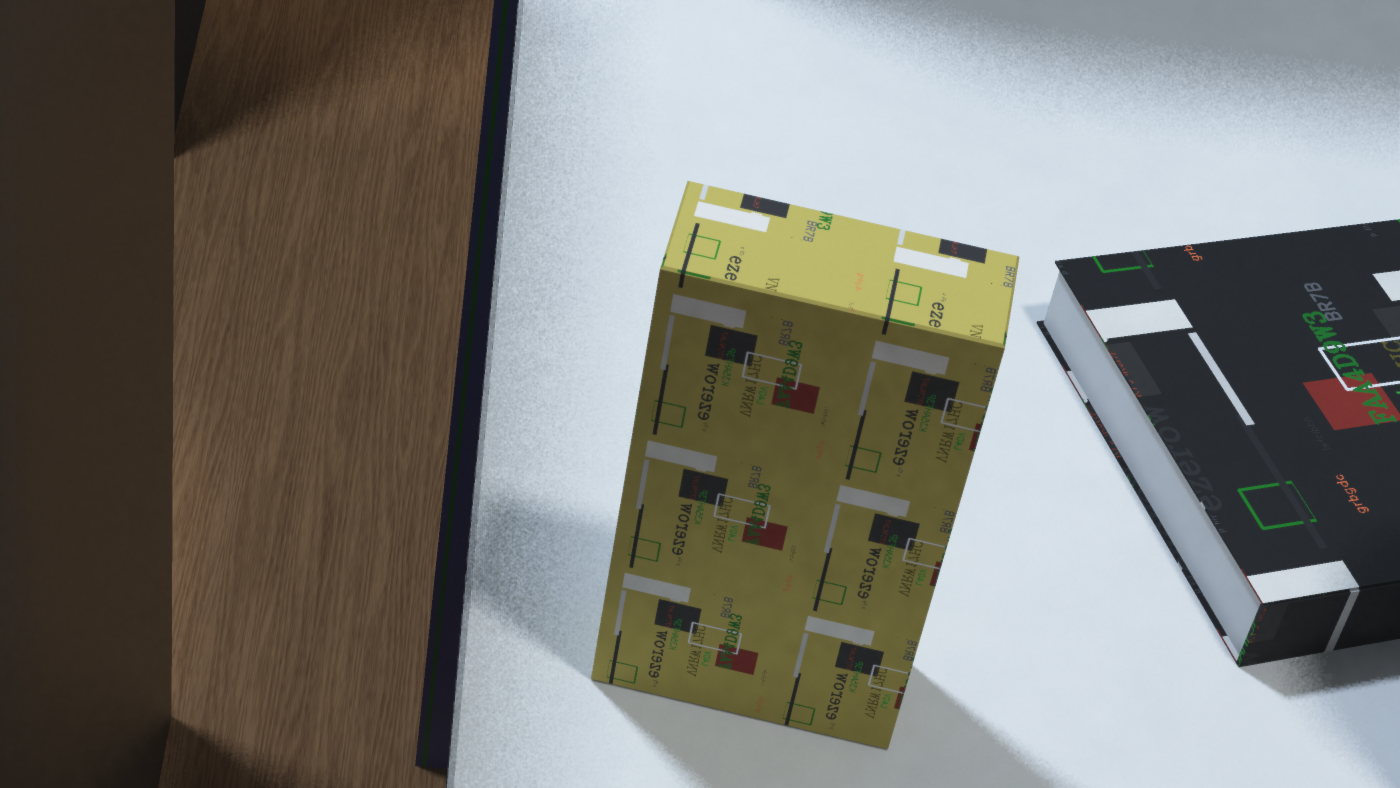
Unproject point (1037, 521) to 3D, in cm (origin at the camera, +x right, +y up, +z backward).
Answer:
(11.5, -4.4, -93.1)

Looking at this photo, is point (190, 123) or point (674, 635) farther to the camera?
point (190, 123)

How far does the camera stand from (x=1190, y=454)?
0.920 meters

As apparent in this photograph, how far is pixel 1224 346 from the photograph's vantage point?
963 millimetres

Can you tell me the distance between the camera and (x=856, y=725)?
0.844 m

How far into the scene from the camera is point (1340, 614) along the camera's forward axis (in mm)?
892

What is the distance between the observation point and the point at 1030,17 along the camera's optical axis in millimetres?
1147

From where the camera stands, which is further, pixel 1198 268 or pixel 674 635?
pixel 1198 268

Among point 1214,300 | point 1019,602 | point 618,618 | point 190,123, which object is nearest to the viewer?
point 618,618

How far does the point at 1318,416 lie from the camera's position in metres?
0.943

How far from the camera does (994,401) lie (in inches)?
38.26

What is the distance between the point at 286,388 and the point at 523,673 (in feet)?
3.151

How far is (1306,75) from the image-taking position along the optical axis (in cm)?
114.4

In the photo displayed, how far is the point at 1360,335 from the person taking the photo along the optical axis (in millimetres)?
978

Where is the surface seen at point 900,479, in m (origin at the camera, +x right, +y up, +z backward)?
(0.057, -0.024, -0.770)

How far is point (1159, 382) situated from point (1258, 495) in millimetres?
58

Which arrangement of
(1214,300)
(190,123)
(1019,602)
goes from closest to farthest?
(1019,602)
(1214,300)
(190,123)

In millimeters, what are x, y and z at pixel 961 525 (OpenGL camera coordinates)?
(89, -45, -925)

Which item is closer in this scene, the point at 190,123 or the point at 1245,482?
the point at 1245,482

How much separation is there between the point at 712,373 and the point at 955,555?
18.7cm

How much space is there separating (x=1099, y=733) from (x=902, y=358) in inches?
7.35

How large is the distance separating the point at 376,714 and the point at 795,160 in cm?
65.1

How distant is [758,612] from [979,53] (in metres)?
0.381
